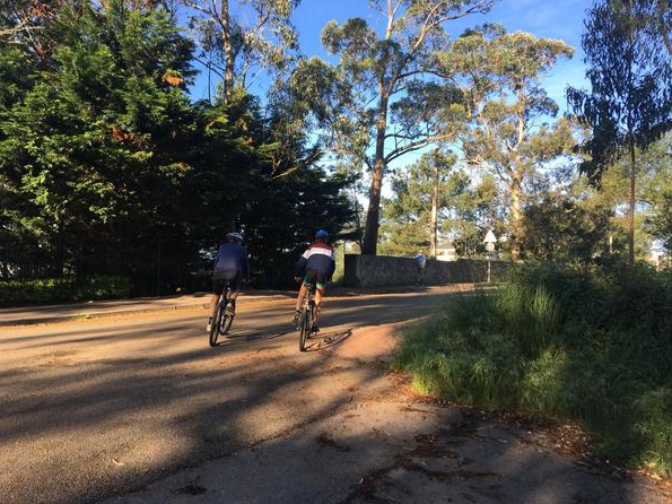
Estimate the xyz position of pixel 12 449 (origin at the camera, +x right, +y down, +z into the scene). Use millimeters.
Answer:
(-2466, 1505, 4177)

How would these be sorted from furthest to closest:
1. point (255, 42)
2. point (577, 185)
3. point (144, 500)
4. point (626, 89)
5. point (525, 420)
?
point (577, 185) → point (255, 42) → point (626, 89) → point (525, 420) → point (144, 500)

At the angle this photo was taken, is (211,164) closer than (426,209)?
Yes

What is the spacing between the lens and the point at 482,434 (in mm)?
4935

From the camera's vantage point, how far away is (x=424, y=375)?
618cm

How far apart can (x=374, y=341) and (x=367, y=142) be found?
19705 millimetres

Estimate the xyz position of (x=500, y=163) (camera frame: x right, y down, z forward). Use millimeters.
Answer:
(12931, -6954, 42951)

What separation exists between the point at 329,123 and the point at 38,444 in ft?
71.5

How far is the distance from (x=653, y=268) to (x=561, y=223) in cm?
2617

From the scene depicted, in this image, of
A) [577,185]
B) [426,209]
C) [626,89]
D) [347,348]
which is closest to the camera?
[347,348]

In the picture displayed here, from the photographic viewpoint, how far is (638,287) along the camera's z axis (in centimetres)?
632

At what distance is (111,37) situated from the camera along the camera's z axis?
57.3 ft

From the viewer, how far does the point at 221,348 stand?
8.34m

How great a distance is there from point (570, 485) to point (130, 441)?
3413mm

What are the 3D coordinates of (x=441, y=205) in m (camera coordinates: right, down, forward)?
(13.81, -6.17, 72.01)

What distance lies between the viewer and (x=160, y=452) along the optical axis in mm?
4229

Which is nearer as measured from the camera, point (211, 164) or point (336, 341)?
point (336, 341)

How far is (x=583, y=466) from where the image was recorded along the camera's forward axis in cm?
437

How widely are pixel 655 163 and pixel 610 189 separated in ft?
20.3

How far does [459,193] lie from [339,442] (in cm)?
6898

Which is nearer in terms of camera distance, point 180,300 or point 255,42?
point 180,300

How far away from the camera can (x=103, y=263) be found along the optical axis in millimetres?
18304

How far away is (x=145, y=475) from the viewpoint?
12.6 feet
